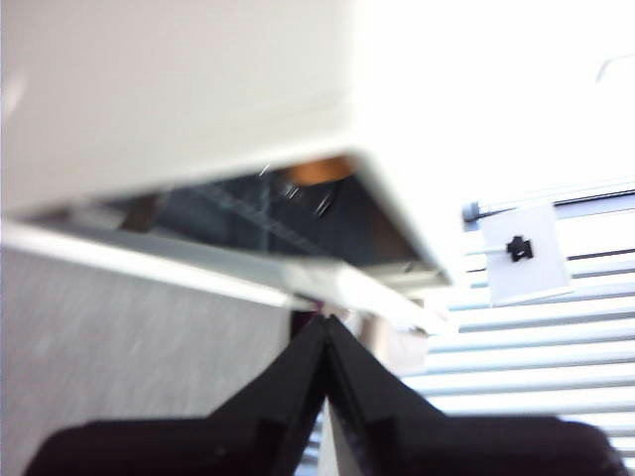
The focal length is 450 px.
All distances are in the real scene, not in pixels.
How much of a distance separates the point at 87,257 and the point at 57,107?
0.111 m

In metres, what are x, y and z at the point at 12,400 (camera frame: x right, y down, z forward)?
(-0.156, 0.081, 0.225)

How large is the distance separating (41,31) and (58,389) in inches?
7.22

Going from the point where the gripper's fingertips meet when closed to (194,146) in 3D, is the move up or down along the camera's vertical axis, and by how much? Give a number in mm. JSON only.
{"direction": "up", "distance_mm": 57}

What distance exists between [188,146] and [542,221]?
1.303 metres

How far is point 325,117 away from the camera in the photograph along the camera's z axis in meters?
0.120

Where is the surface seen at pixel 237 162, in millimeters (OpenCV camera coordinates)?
(-26, -23, 133)

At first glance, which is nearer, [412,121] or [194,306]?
[412,121]

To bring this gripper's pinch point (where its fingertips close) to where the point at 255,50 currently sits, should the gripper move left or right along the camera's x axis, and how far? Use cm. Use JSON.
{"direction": "left", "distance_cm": 2.1}

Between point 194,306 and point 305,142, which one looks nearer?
point 305,142

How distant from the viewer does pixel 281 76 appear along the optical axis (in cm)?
12.7

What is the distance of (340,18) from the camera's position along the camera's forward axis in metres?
0.127

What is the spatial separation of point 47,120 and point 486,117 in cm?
90.0

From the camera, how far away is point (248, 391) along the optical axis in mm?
88

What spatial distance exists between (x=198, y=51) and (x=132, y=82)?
0.026m

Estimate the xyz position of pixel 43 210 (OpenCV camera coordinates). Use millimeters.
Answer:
(-104, -10, 167)

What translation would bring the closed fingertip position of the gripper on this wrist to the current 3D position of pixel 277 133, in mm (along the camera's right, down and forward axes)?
(-14, -59, 2)

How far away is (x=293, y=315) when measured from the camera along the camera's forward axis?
520 millimetres

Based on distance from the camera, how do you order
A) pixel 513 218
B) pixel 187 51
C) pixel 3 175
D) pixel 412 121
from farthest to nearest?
pixel 513 218 → pixel 412 121 → pixel 3 175 → pixel 187 51

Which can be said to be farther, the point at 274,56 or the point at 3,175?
the point at 3,175

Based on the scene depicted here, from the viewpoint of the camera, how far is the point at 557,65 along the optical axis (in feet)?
2.468

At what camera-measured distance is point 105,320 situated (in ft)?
0.940

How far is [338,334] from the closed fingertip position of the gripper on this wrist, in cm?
1.1

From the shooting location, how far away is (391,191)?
164 mm

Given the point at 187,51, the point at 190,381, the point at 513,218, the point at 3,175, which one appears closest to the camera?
the point at 187,51

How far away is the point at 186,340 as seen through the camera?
0.354 m
